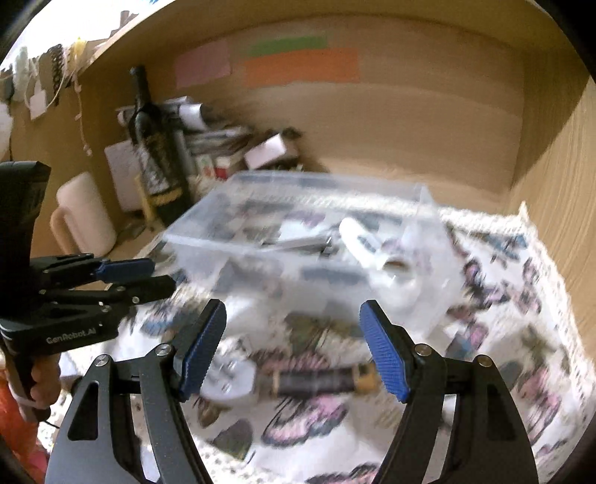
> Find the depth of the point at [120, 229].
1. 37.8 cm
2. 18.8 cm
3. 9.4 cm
1
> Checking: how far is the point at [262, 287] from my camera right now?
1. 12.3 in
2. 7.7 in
2
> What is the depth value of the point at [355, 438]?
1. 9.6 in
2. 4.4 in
2
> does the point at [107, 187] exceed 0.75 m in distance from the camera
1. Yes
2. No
2
